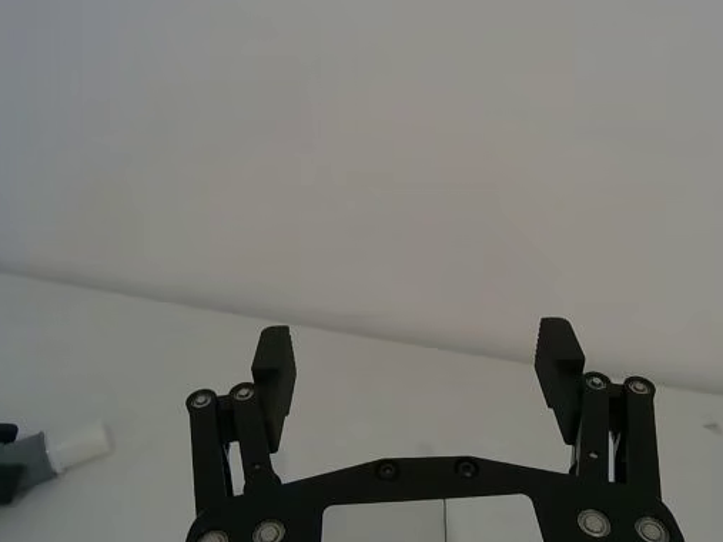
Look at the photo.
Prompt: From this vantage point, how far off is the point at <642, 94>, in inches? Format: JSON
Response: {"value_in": 13.4}

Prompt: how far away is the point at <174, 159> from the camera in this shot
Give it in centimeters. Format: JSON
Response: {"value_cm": 44.8}

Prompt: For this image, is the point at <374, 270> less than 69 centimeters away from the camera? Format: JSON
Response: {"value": true}

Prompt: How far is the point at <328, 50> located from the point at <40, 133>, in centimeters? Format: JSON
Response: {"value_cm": 25.5}

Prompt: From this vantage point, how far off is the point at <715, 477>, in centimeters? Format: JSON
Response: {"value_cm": 31.9}

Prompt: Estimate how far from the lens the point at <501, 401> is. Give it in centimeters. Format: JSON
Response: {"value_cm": 37.5}

